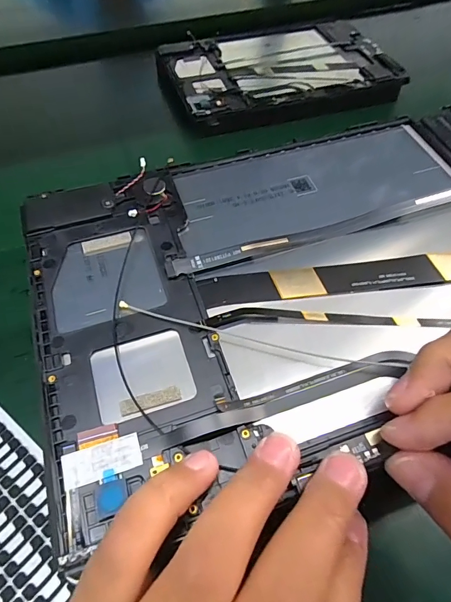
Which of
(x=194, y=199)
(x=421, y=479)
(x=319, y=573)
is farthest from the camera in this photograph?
(x=194, y=199)

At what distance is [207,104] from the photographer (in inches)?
15.31

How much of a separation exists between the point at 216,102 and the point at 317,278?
0.983ft

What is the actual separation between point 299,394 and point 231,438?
2.7 cm

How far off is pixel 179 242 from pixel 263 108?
28.2 cm

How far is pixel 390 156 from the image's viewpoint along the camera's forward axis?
0.200 m

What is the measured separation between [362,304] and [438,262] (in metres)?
0.040

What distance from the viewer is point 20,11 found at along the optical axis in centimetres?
101.9

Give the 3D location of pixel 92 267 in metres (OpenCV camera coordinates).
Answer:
(-0.054, -0.013, 0.163)

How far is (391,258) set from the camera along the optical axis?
0.546 ft

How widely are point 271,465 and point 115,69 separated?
1443 millimetres

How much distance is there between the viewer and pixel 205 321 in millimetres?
147

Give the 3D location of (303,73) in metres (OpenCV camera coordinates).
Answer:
(0.084, -0.243, 0.434)

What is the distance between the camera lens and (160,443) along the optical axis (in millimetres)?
125

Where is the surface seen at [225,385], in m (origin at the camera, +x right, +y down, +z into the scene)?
(0.000, 0.028, 0.136)

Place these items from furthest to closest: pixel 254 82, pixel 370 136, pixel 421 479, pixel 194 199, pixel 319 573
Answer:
1. pixel 254 82
2. pixel 370 136
3. pixel 194 199
4. pixel 421 479
5. pixel 319 573

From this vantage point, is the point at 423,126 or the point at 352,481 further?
the point at 423,126

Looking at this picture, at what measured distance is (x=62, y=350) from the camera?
14.2 centimetres

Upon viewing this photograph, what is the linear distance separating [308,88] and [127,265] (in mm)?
340

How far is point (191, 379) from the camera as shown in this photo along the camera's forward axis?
137 mm

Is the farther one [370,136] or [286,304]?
[370,136]

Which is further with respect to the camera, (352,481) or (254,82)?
(254,82)

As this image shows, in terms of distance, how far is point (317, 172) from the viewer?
194 millimetres
